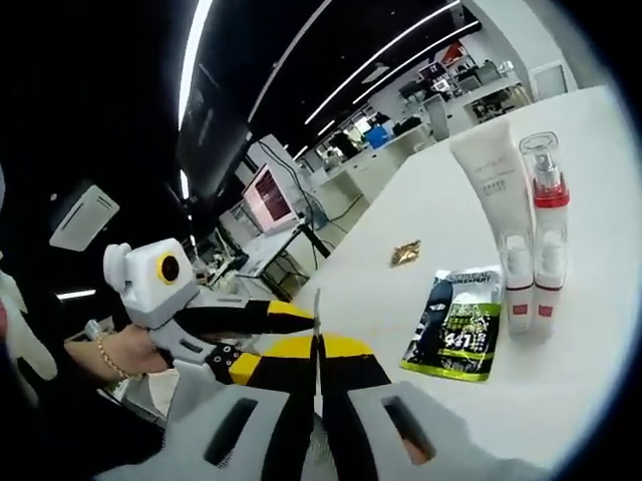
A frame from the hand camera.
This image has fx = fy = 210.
Operator: Which one's nearer, the spot at (349, 183) or the spot at (464, 296)?
Robot: The spot at (464, 296) sits closer.
Operator: Tell me the distance from the camera to the spot at (327, 108).
Robot: Somewhere near 4.93m.
Operator: When you look at this picture and think about how far things are from the camera, which would you say is nearer, the spot at (369, 116) or the spot at (279, 269)?
Robot: That's the spot at (279, 269).
Operator: What's the length of the vector from the spot at (464, 296) to the spot at (388, 160)?
Robot: Somewhere around 2.61m.
Operator: what depth is the spot at (198, 183) at
Robot: Maybe 0.88m.
Operator: Estimate the camera's range to the spot at (388, 160).
Robot: I'd estimate 2.48m.
